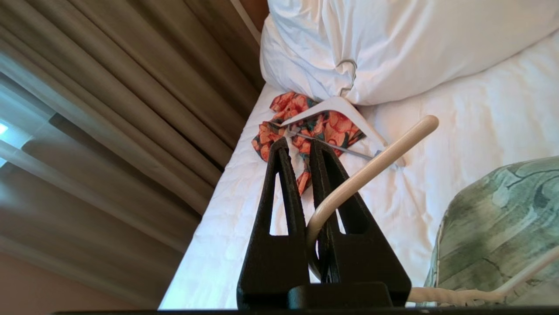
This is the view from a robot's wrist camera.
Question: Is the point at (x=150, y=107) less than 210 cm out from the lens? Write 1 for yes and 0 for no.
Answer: 1

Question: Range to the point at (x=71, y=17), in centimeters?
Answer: 123 cm

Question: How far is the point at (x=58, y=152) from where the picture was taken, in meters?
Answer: 1.23 m

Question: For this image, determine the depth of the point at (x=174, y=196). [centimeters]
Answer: 159 cm

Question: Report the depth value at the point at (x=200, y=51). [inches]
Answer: 67 in

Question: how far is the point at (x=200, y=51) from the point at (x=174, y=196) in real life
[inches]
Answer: 35 in

